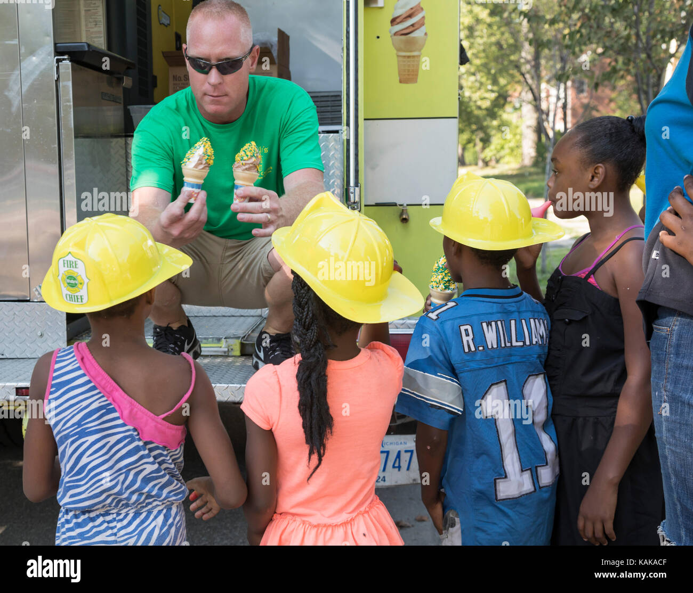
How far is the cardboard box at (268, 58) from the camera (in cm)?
456.1
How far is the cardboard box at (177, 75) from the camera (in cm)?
476.2
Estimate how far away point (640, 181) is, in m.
3.084
